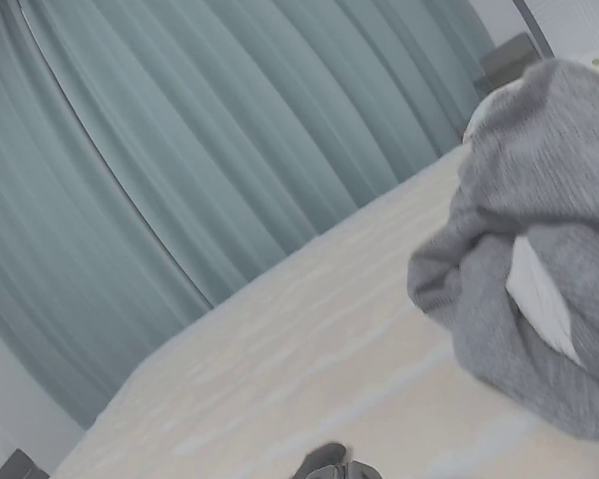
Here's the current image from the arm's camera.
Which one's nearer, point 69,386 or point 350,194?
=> Point 350,194
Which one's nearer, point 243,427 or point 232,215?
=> Point 243,427
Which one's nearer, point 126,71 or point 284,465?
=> Point 284,465
